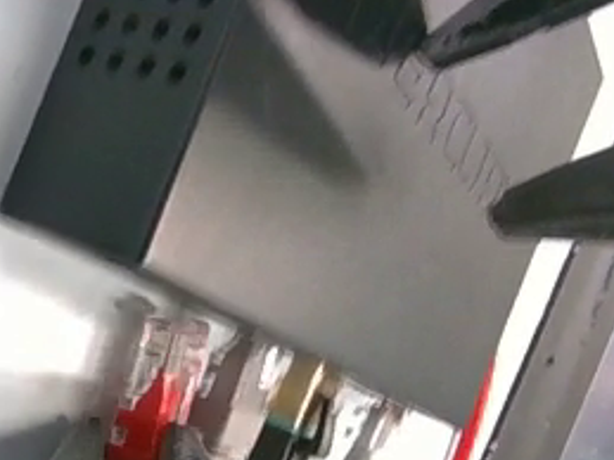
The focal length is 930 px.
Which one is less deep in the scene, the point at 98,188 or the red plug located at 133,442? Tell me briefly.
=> The point at 98,188 is nearer.
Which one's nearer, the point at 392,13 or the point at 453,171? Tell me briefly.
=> The point at 392,13 sits closer.
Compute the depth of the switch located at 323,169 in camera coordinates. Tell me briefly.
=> Roughly 15 cm.
